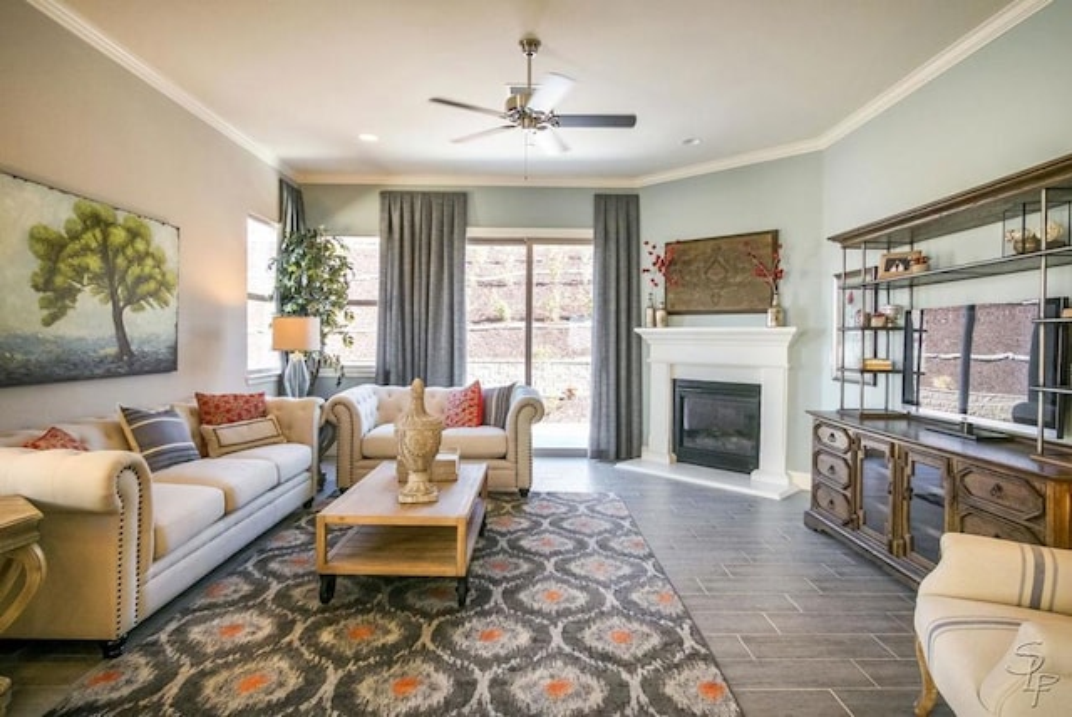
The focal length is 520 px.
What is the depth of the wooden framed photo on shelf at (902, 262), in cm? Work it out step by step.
Endpoints: (878, 265), (926, 262)
Real span ~ 29.5 cm
Apparent span = sqrt((926 - 878)**2 + (265 - 262)**2) = 48 px
Distance from the camera = focal length * real span / apparent span = 520 * 29.5 / 48 = 319.6 cm
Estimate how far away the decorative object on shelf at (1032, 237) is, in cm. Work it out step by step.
Endpoints: (1006, 241), (1065, 230)
Real span ~ 27.3 cm
Apparent span = sqrt((1065 - 1006)**2 + (241 - 230)**2) = 60 px
Distance from the camera = focal length * real span / apparent span = 520 * 27.3 / 60 = 236.6 cm
